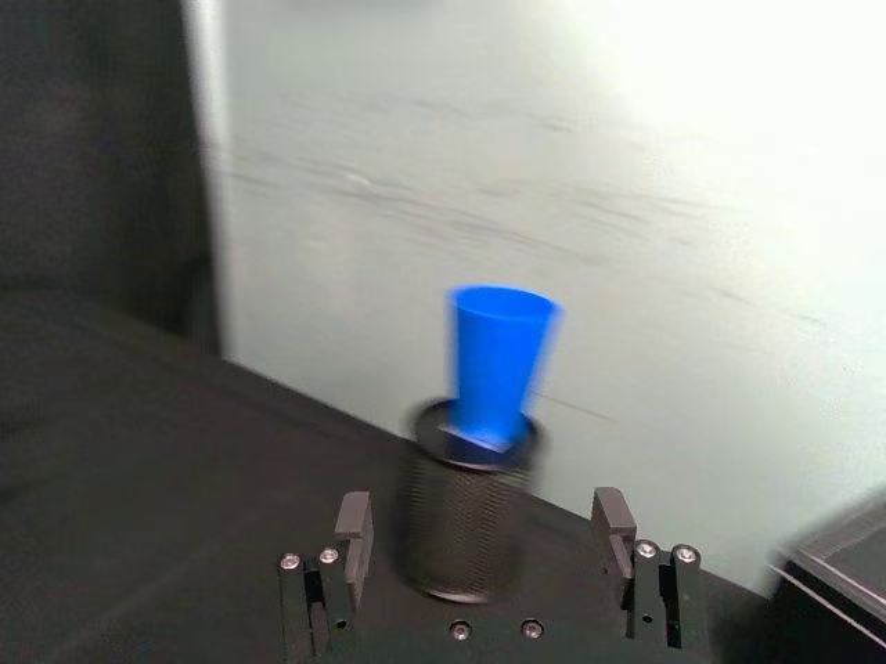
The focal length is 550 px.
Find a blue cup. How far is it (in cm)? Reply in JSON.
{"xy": [503, 324], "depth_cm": 29.2}
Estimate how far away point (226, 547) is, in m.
0.35
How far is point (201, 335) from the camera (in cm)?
101.0
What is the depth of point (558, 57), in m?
0.59
